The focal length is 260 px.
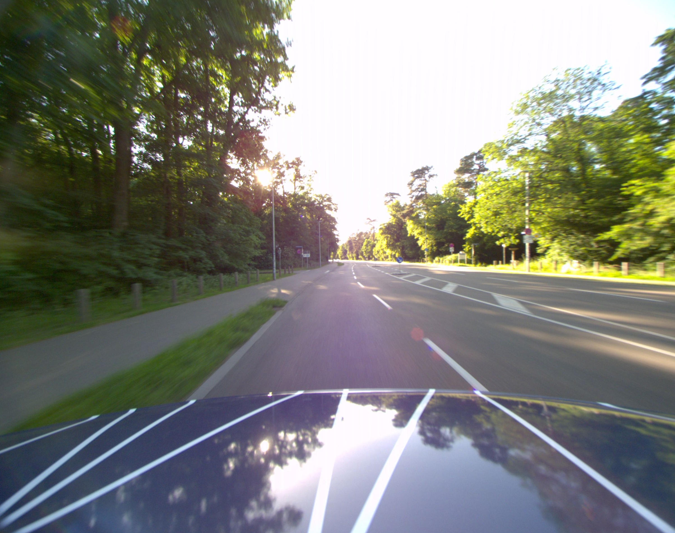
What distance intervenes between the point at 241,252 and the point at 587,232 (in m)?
27.3

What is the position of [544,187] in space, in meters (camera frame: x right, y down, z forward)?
(17.18, -6.58, 20.40)

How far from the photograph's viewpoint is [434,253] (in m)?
52.2

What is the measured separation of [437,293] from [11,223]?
14.1 metres

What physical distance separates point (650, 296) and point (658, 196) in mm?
11111

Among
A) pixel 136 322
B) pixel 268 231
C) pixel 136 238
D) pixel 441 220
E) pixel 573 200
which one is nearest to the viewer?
pixel 136 322

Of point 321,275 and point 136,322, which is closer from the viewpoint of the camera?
point 136,322

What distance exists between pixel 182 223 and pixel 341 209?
43.6m

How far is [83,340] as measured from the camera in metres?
5.80

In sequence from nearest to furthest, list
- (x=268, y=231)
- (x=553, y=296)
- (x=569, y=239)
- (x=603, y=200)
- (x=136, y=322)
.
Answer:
(x=136, y=322), (x=553, y=296), (x=603, y=200), (x=569, y=239), (x=268, y=231)

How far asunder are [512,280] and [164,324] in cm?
1750

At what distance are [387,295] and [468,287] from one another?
4701 mm

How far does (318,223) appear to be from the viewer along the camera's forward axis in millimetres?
50790

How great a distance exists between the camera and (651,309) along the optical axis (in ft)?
21.7

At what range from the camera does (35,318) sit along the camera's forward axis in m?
7.00

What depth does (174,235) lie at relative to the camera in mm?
15415

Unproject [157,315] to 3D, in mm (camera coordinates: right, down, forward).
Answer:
(-5668, 1528, 8292)

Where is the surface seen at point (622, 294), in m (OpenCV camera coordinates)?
(10.52, 1.02, 9.04)

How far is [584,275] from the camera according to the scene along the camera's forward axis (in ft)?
54.4

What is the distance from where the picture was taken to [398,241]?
76.8 metres

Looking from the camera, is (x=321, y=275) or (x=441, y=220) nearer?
(x=321, y=275)

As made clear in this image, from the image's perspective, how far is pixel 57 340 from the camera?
18.8ft

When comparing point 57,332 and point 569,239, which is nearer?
point 57,332
